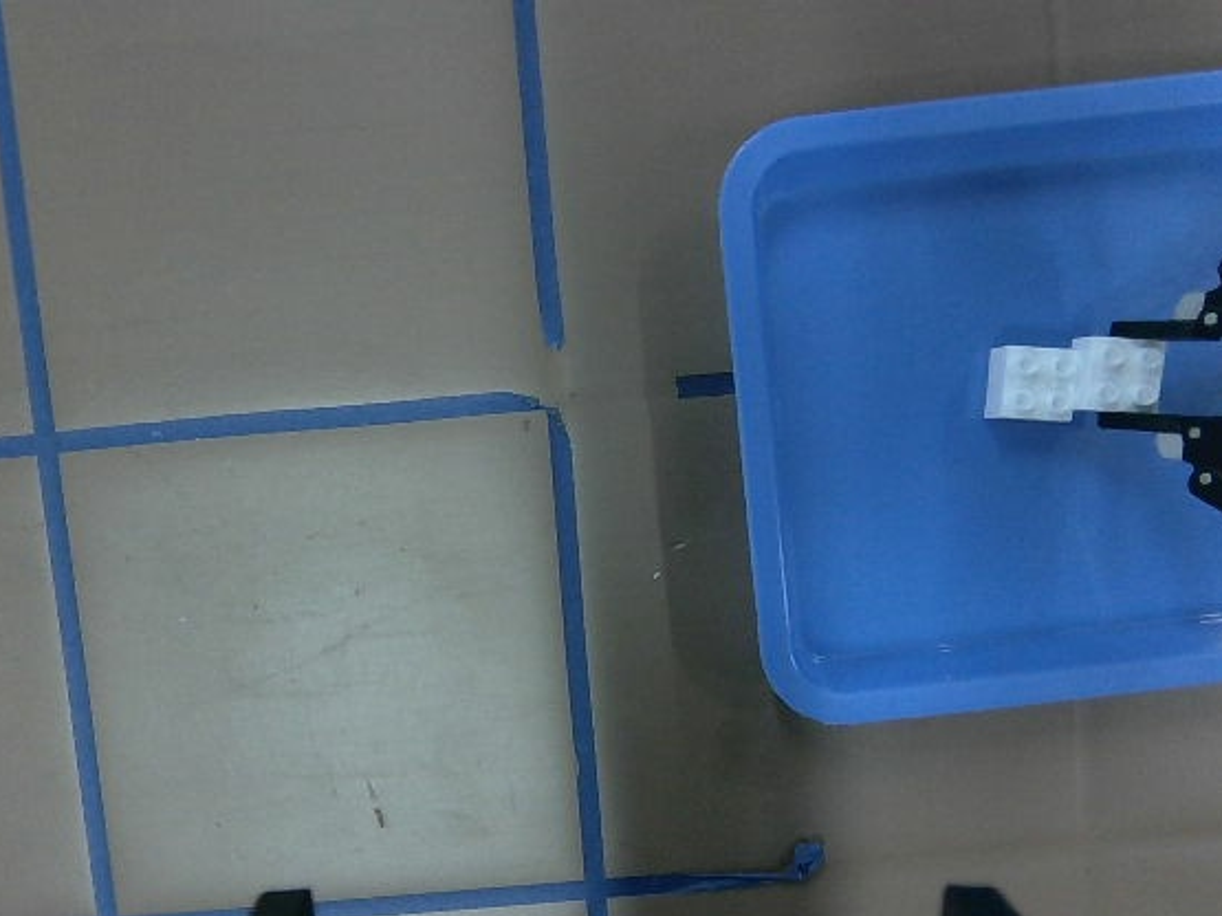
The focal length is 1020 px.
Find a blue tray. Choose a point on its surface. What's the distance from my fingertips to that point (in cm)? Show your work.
Where the fingertips would meet: pixel (633, 898), depth ~ 16.0 cm
Blue tray: pixel (956, 562), depth ~ 48.3 cm
Forward = object depth - fingertip depth = 48.3 - 16.0 = 32.3 cm
Right of the fingertips ~ 17.8 cm
Down from the fingertips ~ -4.3 cm
Distance = sqrt(forward**2 + right**2 + down**2) = sqrt(32.3**2 + 17.8**2 + (-4.3)**2) = 37.1 cm
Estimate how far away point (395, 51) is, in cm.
46.2
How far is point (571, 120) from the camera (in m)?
0.464
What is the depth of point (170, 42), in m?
0.461
